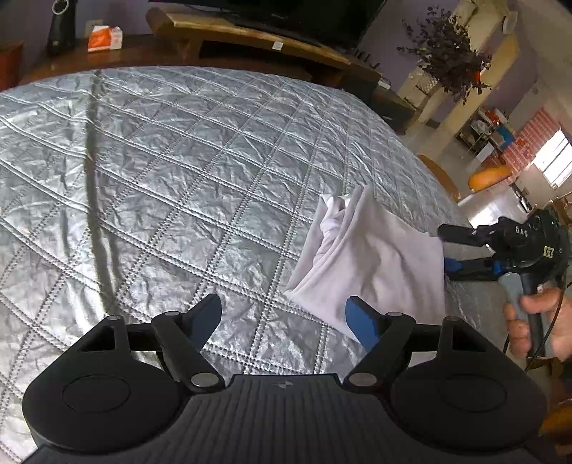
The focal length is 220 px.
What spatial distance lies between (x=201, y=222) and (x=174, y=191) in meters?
0.042

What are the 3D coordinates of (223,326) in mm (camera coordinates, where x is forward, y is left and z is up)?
(154, 39, -59)

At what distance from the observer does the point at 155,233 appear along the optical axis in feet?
0.562

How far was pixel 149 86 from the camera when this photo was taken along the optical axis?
286mm

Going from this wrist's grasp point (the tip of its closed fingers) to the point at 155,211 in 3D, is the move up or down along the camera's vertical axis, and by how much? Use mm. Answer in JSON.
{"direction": "up", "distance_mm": 59}

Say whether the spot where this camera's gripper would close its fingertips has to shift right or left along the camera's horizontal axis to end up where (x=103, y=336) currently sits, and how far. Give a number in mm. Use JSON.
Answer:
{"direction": "left", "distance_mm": 69}

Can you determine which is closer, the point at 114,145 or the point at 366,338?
the point at 366,338

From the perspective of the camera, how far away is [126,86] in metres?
0.269

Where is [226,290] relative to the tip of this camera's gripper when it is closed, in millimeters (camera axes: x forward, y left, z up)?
(40, 40, -2)

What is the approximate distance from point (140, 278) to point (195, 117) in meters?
0.234

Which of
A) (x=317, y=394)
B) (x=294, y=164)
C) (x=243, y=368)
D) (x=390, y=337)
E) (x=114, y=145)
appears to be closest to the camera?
(x=317, y=394)

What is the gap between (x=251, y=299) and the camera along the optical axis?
17.3cm

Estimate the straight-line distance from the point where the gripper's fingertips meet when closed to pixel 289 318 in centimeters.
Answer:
5.2

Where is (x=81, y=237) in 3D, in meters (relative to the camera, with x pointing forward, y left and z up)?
(0.142, 0.157, 0.002)

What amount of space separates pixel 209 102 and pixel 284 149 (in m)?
0.145

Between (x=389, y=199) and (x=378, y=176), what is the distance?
0.053 meters

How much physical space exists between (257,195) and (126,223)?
12.8cm

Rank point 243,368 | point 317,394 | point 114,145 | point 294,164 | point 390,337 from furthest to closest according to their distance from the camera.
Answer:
point 294,164 > point 114,145 > point 243,368 > point 390,337 > point 317,394

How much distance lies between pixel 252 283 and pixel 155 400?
13.6cm

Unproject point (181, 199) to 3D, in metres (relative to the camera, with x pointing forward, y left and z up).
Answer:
(0.198, 0.088, 0.036)

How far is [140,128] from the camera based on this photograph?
0.760 ft

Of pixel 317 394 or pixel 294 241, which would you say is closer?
pixel 317 394

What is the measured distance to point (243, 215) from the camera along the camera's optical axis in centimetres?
21.5

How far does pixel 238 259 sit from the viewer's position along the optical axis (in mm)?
187

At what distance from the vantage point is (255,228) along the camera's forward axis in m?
0.211

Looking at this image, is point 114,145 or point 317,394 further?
point 114,145

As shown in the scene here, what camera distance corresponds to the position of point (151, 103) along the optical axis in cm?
26.8
